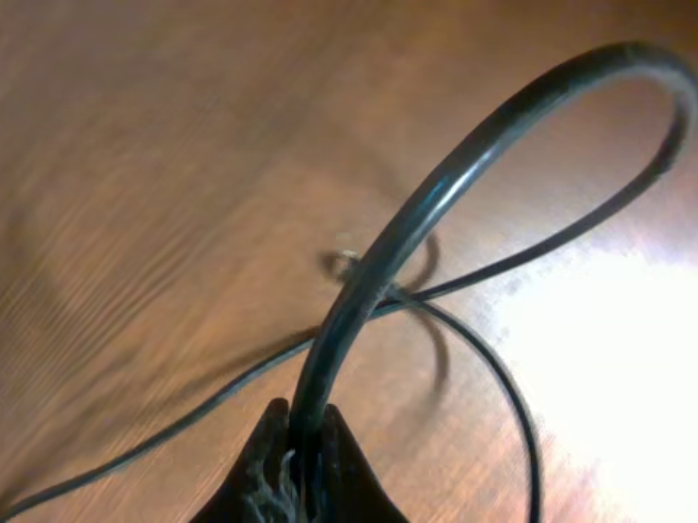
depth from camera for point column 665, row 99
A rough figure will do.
28 centimeters
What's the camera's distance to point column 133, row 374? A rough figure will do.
24 centimeters
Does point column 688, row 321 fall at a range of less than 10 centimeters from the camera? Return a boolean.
false
